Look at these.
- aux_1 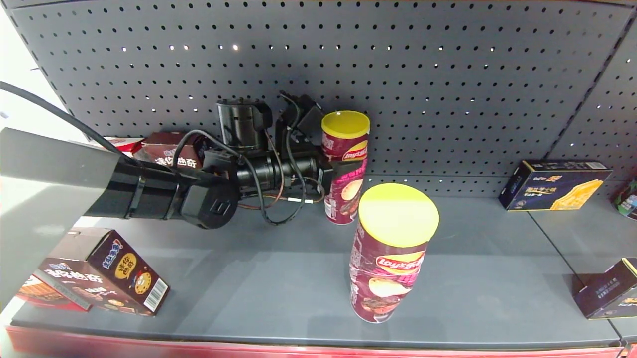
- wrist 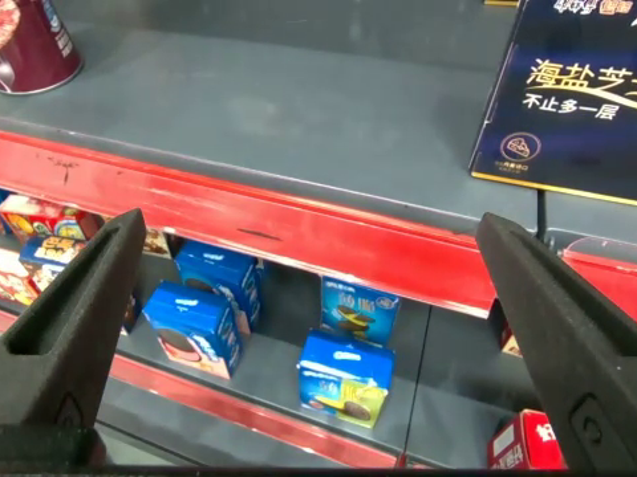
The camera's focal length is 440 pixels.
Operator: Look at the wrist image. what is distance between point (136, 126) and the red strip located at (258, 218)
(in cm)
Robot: 10.9 cm
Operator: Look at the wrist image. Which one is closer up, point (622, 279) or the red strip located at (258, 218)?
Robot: point (622, 279)
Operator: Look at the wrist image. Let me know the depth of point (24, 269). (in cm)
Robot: 58.4 cm
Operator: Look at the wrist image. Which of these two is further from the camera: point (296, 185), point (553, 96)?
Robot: point (296, 185)
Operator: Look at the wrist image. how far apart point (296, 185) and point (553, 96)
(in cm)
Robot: 12.7 cm
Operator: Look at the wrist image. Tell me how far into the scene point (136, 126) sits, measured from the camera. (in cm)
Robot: 27.5 cm
